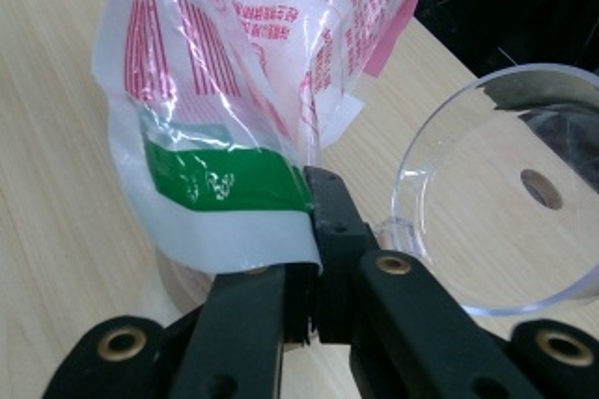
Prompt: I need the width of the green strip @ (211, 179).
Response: 0.013m

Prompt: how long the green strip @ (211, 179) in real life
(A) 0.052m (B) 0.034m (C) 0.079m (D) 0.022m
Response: (B)

